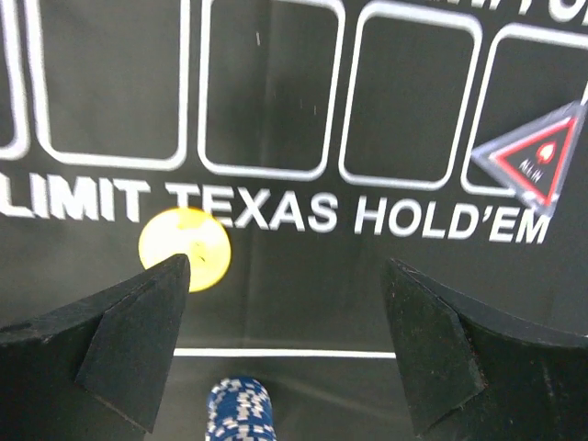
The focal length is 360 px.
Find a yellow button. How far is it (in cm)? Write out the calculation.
Location: (190, 231)
Endpoints: (146, 224), (227, 267)
Apparent size = sqrt((227 - 146)**2 + (267 - 224)**2) = 92 px
Physical size ~ 5.2 cm
Distance from the camera = focal length * physical size / apparent size = 360 * 5.2 / 92 = 20.3 cm
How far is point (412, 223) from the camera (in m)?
0.227
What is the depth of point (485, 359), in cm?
7.0
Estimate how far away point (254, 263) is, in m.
0.220
